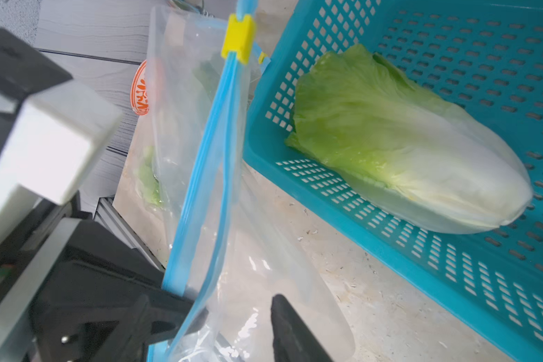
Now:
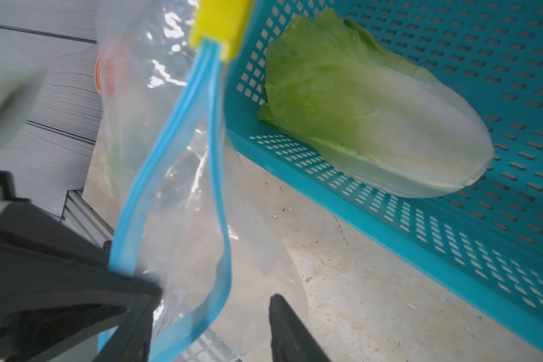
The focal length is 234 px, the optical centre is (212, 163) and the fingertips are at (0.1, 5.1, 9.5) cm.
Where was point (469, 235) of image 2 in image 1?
[507, 276]
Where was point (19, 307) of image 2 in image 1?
[89, 318]
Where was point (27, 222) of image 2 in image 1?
[96, 241]
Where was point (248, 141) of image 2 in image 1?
[274, 166]
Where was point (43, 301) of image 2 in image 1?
[107, 315]
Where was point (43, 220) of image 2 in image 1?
[109, 239]
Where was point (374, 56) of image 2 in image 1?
[403, 93]
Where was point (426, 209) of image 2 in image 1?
[459, 245]
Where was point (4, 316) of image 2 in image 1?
[77, 325]
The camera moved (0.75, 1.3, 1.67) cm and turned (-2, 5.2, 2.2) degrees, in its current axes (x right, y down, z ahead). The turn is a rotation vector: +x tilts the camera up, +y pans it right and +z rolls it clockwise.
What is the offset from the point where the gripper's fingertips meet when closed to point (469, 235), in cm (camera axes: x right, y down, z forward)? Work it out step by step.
Match in image 1: (507, 276)
Lens distortion: small
Without the rotation = (507, 276) rotated by (2, -5.2, -2.2) degrees = (457, 246)
Parallax in x = 457 - 469 = -12 px
Pixels from centre = 457 - 212 = 245 px
Depth = (focal length × move right - pixels from centre × move ahead) / parallax = (234 × 0.75 - 245 × 1.67) / (-12) = (175.5 - 409.15) / (-12) = -233.65 / (-12) = 19.5 cm
Right of the camera ≈ 21.5 cm
Down from the camera ≈ 5.5 cm
Offset = (right, down, depth) - fingertips = (21.5, 5.5, 19.5) - (0.1, 5.1, 9.5) = (21.4, 0.4, 10.0) cm
Would closing now pinch that exact spot? no
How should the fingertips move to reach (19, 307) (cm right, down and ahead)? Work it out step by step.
Match in image 1: (89, 318)
Lens distortion: small
Without the rotation = (89, 318) rotated by (2, -5.2, -2.2) degrees = (70, 319)
Parallax in x = 70 - 19 = 51 px
Pixels from centre = 70 - 212 = -142 px
Depth = (focal length × move right - pixels from centre × move ahead) / parallax = (234 × 0.75 - (-142) × 1.67) / 51 = (175.5 - (-237.14)) / 51 = 412.64 / 51 = 8.1 cm
Right of the camera ≈ -6.7 cm
Down from the camera ≈ 4.6 cm
Offset = (right, down, depth) - fingertips = (-6.7, 4.6, 8.1) - (0.1, 5.1, 9.5) = (-6.8, -0.5, -1.4) cm
Would closing now pinch that exact spot? no
